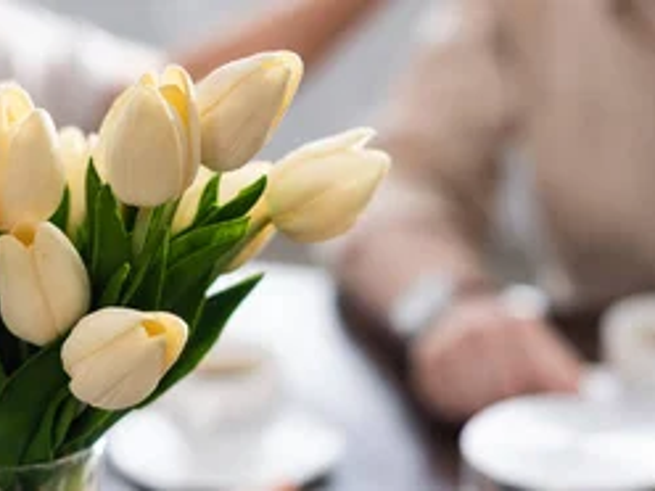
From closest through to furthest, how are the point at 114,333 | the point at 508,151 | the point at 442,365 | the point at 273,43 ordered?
the point at 114,333 < the point at 442,365 < the point at 273,43 < the point at 508,151

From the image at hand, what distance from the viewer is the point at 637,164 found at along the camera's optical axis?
67.1 inches

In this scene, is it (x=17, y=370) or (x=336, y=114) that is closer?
(x=17, y=370)

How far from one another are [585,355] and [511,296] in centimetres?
13

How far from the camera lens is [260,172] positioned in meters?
0.67

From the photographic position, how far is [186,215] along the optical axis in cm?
65

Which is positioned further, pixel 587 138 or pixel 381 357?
pixel 587 138

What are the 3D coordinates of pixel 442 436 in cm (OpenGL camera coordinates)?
(8, -14, -118)

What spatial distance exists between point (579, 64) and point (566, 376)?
54cm

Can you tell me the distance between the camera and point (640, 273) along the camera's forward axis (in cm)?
173

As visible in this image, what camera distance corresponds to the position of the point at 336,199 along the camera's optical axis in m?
0.64

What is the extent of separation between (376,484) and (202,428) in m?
0.12

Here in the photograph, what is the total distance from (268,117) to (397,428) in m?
0.61

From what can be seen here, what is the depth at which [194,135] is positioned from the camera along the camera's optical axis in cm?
59

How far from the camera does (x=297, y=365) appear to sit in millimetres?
1305

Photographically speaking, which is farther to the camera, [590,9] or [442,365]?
[590,9]

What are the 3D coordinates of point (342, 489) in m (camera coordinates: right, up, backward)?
(0.01, -0.16, -1.09)

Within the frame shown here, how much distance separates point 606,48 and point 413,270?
37 cm

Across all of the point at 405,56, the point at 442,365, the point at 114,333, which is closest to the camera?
the point at 114,333

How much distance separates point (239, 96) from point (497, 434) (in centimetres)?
45

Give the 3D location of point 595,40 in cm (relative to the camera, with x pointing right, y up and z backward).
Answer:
(27, 21, -167)

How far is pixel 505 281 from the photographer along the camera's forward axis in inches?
112

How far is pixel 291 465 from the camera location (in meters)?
1.10
